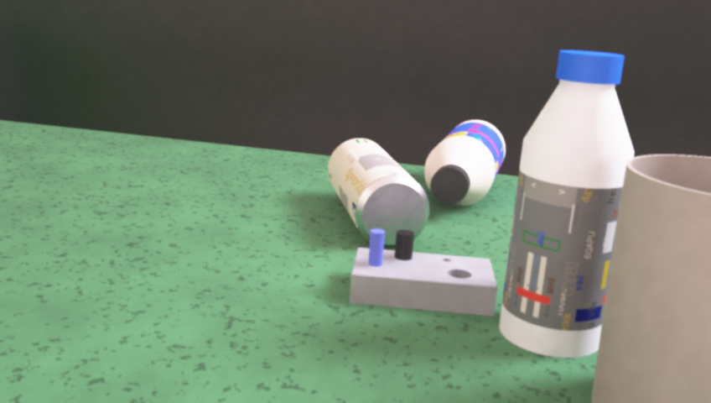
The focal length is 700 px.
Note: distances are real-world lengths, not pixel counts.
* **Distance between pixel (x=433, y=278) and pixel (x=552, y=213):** 87 mm
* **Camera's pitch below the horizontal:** 16°
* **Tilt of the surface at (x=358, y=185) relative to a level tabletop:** 56°
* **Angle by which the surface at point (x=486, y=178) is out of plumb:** 1°
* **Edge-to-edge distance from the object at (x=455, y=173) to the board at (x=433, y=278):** 124 mm
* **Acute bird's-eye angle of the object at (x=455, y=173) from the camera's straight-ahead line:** 16°
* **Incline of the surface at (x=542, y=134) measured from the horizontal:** 65°
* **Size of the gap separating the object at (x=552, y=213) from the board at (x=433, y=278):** 5 mm
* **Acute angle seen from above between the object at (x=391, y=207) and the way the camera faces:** 12°
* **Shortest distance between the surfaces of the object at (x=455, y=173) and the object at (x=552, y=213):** 160 mm
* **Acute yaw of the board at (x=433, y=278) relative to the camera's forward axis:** 86°
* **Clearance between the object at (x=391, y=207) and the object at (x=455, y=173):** 21 mm
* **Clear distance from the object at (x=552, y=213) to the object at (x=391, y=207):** 107 mm
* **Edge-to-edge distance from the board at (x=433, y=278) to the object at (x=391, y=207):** 43 mm
